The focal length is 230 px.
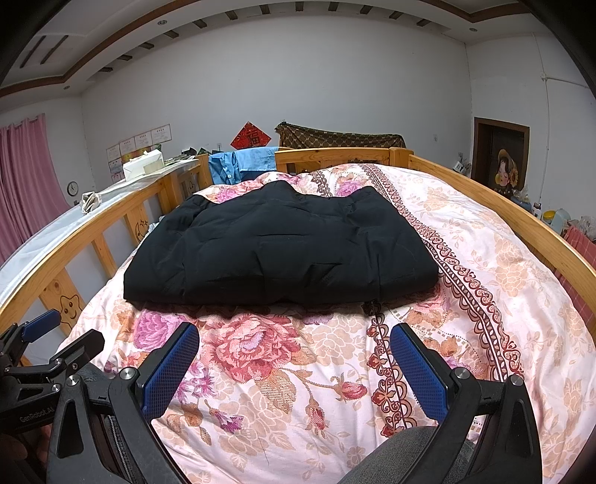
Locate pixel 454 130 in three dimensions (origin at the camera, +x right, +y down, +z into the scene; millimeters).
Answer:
(1962, -1563, 2026)

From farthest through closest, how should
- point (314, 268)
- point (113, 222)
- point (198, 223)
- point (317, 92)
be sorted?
point (317, 92)
point (113, 222)
point (198, 223)
point (314, 268)

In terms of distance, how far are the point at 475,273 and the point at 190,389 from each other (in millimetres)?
411

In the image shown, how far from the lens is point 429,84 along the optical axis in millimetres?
1753

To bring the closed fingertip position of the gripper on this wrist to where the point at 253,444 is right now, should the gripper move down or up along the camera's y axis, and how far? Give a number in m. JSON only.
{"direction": "down", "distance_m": 0.139}

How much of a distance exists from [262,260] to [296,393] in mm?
175

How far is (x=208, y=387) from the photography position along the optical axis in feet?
0.705

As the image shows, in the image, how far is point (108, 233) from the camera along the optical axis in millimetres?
549

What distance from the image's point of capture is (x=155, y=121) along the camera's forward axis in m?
2.023

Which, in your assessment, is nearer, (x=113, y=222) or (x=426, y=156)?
(x=113, y=222)

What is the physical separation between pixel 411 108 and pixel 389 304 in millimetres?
2656

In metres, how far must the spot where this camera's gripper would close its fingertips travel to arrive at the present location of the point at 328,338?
0.185

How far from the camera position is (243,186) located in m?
0.849

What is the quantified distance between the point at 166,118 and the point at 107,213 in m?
2.304

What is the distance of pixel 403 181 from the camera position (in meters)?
0.603

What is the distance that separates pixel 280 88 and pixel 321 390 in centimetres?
256.9

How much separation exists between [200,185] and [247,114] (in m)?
1.316

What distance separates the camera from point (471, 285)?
0.811 feet

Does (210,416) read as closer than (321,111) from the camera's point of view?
Yes

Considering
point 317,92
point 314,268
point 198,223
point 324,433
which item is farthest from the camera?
point 317,92

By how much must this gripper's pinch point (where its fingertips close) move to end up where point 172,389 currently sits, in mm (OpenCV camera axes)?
(-53, 19, -55)

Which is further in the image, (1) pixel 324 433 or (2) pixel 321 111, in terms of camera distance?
(2) pixel 321 111

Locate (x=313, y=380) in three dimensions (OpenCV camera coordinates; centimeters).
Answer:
(1.9, 14.4, 24.0)

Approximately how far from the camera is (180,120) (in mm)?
2052

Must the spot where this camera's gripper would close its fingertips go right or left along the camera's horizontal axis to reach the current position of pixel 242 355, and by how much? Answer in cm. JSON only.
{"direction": "left", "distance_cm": 6.9}

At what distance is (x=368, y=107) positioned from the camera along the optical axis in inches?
79.07

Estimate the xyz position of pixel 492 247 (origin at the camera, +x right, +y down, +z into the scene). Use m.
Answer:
(0.330, -0.016, 0.282)
